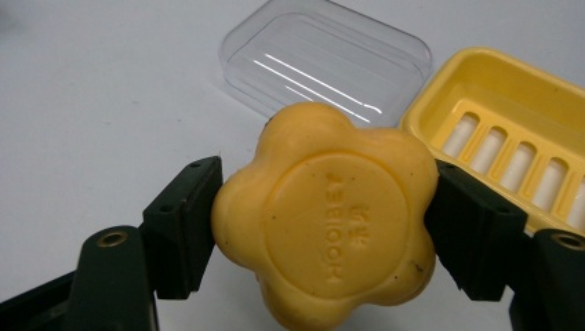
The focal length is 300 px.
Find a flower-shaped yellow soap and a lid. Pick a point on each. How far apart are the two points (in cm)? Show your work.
Flower-shaped yellow soap: pixel (319, 208), depth ≈ 7.0 cm
Lid: pixel (308, 51), depth ≈ 22.6 cm
Difference in the image plane ≈ 9.6 cm
Depth difference = 22.6 − 7.0 = 15.6 cm
Distance = √(difference in the image plane² + depth difference²) = √(9.6² + 15.6²) = 18.3 cm
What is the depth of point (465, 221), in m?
0.072
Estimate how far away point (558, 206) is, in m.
0.159
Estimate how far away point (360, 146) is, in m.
0.070
